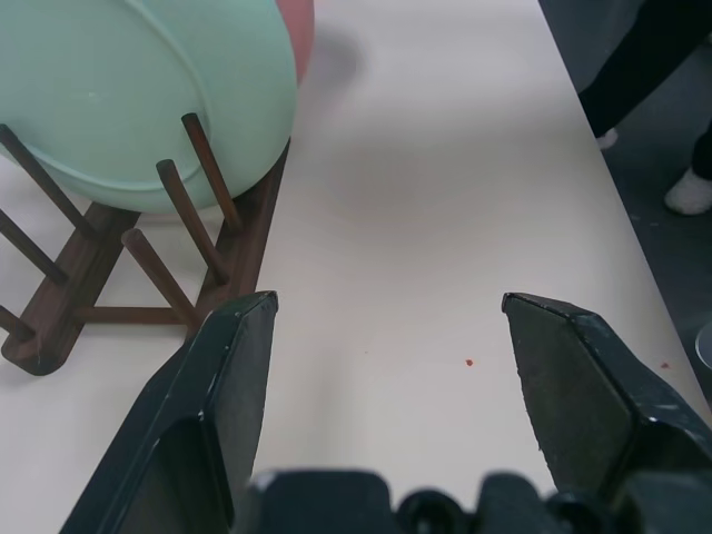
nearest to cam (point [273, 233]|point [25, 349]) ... Point [25, 349].
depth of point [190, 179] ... 0.23 m.
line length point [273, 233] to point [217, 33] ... 0.12 m.
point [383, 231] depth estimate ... 0.27 m.
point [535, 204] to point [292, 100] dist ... 0.16 m.
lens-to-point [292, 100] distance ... 0.23 m.
